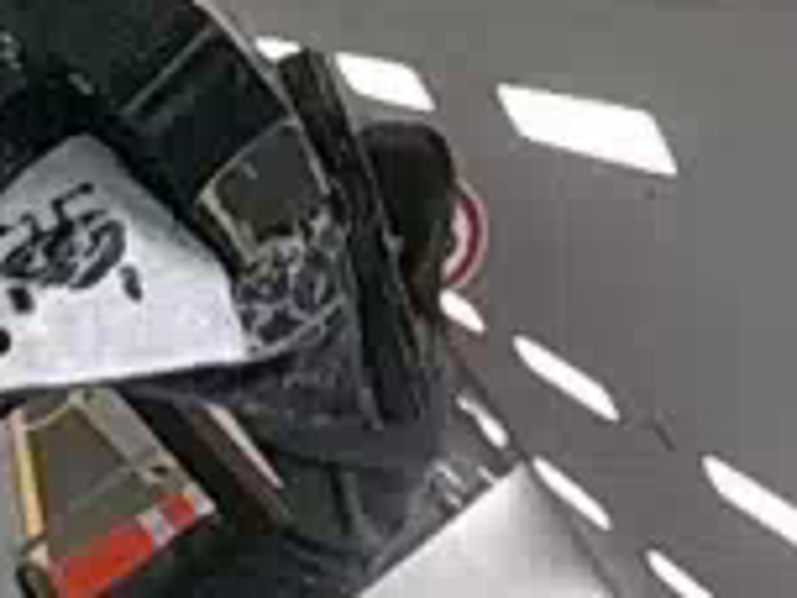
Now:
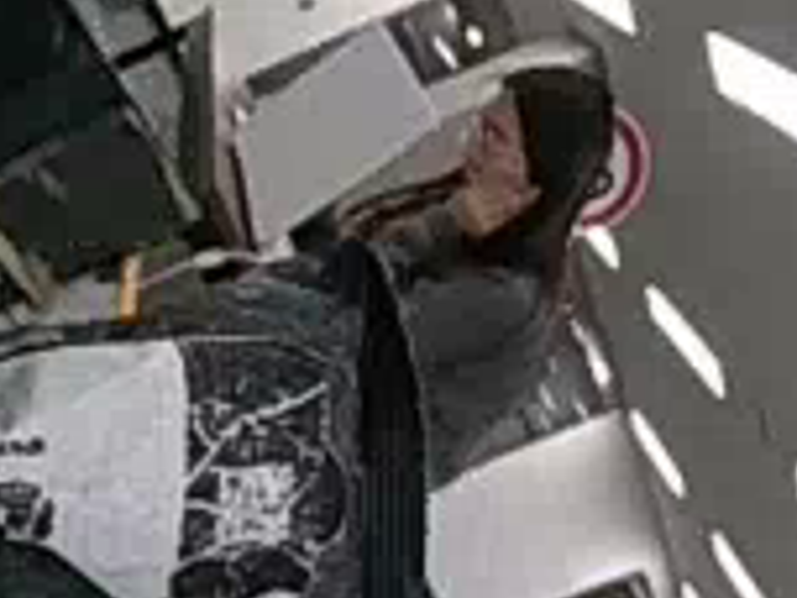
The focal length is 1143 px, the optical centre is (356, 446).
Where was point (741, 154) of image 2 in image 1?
[564, 189]
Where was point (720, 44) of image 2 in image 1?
[513, 94]
